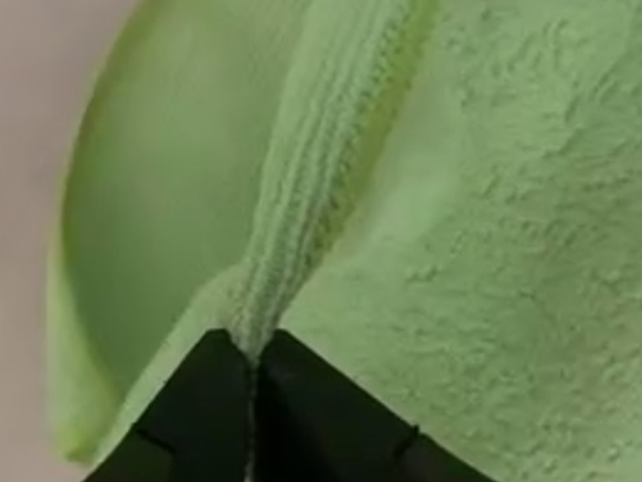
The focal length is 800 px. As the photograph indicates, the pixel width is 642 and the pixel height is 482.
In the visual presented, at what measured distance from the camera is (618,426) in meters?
0.172

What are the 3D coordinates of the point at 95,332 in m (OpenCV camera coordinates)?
(-0.050, 0.020, 0.171)

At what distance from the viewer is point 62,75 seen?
0.546ft

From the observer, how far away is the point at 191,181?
16.6 centimetres

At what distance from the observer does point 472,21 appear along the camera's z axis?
15.8cm

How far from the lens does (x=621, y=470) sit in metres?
0.174

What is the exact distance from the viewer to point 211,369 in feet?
0.306

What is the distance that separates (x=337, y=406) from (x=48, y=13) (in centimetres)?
12.0

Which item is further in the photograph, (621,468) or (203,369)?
(621,468)

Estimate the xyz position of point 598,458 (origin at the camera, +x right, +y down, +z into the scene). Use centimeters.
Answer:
(5.5, 4.4, 17.3)

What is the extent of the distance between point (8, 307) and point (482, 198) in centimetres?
10.4

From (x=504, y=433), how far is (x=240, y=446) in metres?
0.106

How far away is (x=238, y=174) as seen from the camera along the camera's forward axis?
0.539ft

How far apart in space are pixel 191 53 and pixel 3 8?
0.043 m

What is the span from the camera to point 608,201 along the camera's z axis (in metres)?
0.163

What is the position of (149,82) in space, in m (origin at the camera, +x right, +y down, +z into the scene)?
(-0.036, -0.033, 0.165)

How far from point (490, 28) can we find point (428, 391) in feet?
0.232

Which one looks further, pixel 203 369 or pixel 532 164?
pixel 532 164

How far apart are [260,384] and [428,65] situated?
87 mm

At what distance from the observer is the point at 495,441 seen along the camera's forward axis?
168mm

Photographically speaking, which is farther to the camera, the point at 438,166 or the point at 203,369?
the point at 438,166
